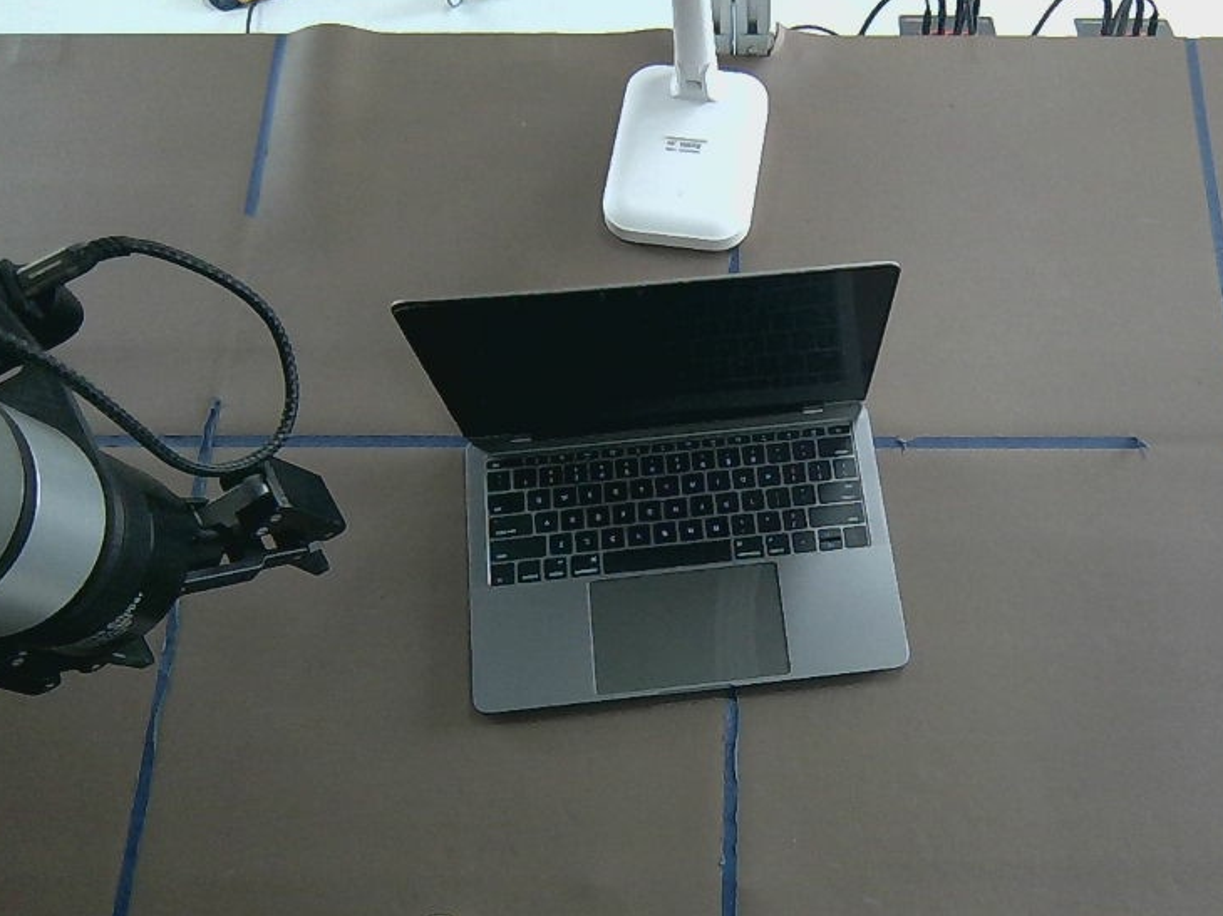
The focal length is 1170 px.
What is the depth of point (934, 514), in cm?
88.1
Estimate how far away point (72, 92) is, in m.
1.021
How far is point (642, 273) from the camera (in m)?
0.939
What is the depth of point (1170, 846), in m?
0.792
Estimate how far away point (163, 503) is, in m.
0.434
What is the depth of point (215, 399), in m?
0.903
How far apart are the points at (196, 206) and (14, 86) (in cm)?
22.2
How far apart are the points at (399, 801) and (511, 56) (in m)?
0.654
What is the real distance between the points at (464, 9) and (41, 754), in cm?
82.7
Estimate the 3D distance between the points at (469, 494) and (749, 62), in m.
0.465
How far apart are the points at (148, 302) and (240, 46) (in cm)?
26.8
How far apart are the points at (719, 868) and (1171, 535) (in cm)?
41.4
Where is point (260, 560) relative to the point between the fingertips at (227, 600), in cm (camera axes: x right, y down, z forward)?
4.2, -1.8, -6.1
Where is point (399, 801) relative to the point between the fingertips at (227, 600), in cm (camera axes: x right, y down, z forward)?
1.0, 14.1, 23.5
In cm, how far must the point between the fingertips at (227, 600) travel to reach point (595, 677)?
30.0
